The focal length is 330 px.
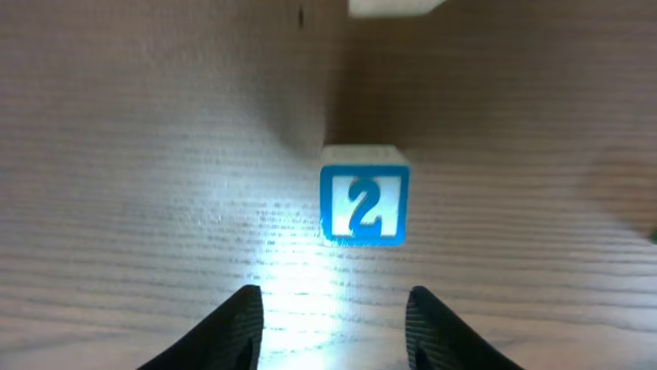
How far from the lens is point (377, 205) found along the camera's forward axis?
0.366 ft

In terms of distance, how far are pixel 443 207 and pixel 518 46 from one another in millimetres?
68

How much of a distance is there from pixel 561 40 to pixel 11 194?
9.20 inches

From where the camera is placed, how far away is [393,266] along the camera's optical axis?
6.07 inches

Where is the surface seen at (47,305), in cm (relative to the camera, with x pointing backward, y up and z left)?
(-16.1, -5.9, 13.9)

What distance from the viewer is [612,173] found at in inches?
5.50

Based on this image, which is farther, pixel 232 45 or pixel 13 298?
pixel 13 298

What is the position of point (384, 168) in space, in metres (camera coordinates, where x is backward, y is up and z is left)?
(-0.107, 0.006, -0.017)

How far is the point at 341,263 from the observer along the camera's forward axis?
15.4 cm

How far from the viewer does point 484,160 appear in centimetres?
13.8

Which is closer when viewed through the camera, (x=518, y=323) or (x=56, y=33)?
(x=56, y=33)

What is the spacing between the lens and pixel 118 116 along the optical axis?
13.3 cm

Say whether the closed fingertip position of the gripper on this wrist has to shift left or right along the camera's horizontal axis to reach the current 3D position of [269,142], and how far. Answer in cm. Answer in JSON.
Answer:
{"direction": "left", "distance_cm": 2.4}

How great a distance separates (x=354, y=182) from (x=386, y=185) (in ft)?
0.03

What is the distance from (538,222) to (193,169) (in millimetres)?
152

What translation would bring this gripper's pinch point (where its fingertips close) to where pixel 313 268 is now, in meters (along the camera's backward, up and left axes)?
(-0.059, -0.005, 0.007)

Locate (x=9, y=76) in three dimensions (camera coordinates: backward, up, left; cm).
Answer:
(-12.8, 4.2, 12.5)

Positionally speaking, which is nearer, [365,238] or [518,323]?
[365,238]

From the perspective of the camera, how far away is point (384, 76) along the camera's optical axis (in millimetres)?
128

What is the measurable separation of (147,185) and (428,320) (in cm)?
12.5

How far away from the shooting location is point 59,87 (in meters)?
0.13

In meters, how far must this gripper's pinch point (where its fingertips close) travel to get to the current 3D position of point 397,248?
0.06

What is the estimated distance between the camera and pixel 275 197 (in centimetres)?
14.4

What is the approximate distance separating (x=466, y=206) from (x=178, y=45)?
5.25 inches

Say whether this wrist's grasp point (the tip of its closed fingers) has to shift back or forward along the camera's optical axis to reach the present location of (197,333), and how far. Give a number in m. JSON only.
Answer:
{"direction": "back", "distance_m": 0.030}
